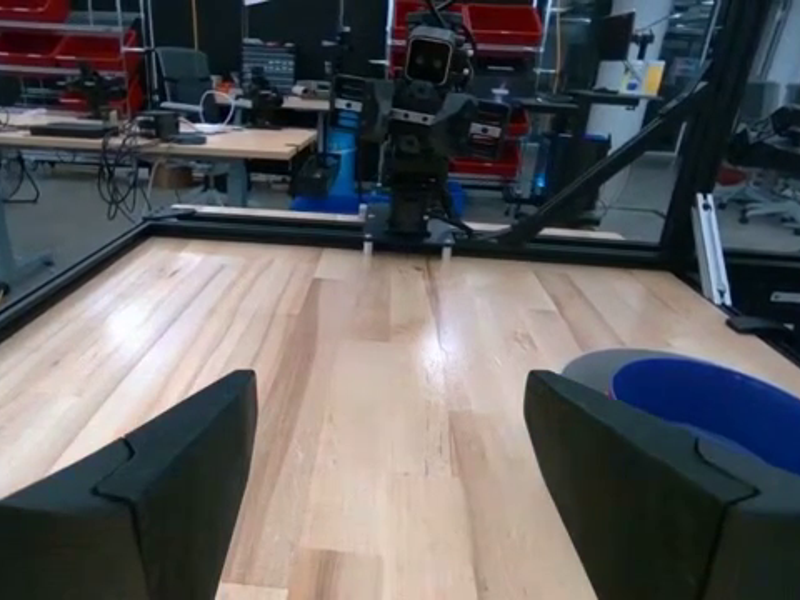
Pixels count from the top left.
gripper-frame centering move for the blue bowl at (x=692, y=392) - right 22 cm, then down 12 cm
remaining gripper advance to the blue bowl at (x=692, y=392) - 22 cm
